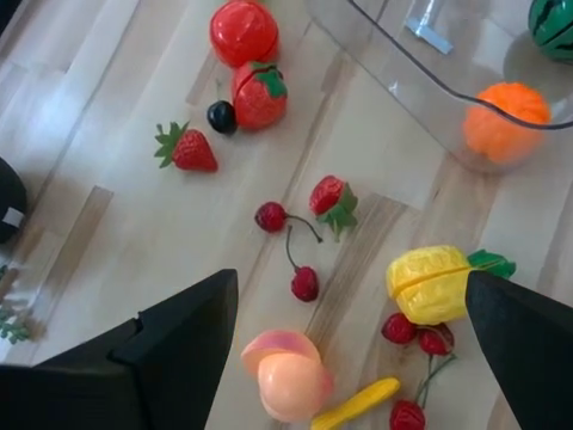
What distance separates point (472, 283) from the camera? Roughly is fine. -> approx. 10 cm
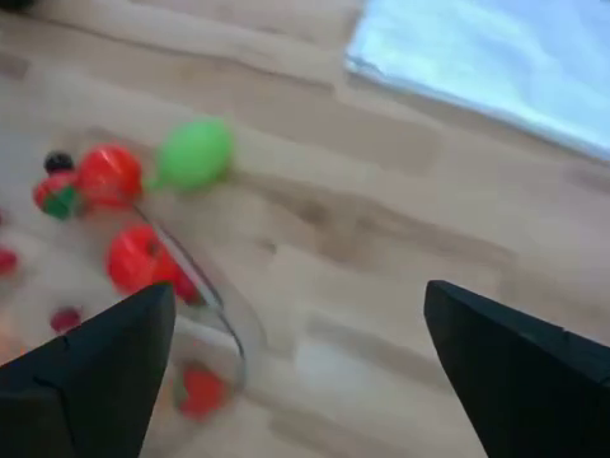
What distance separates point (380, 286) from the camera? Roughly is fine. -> approx. 34 cm
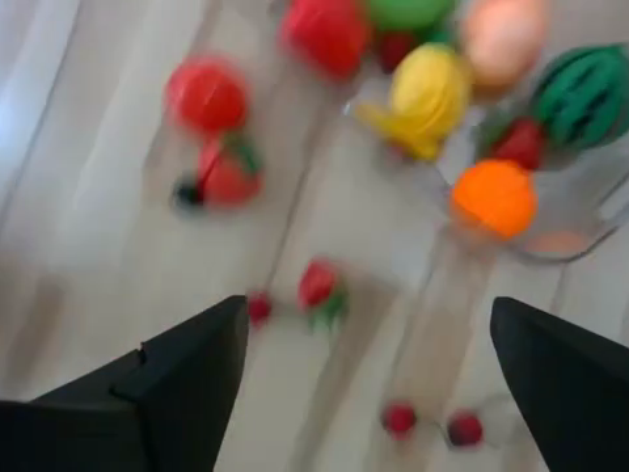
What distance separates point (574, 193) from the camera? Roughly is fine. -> approx. 28 cm
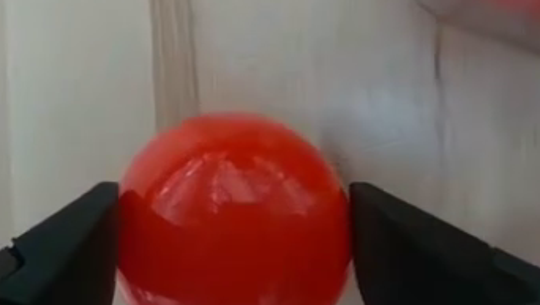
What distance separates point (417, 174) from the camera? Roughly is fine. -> approx. 14 cm
